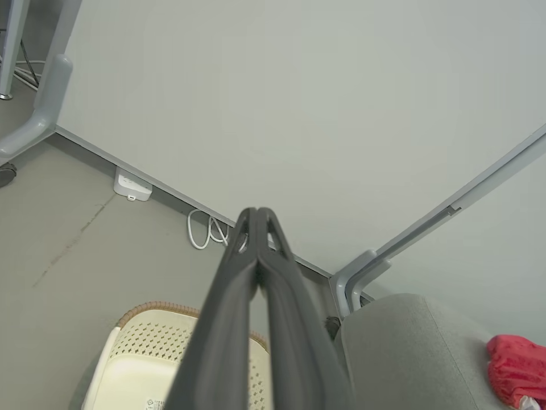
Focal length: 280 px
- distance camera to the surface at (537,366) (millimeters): 469
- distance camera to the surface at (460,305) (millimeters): 1075
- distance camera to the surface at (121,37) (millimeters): 525
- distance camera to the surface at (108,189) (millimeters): 701
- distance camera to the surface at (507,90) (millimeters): 606
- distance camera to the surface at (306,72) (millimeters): 576
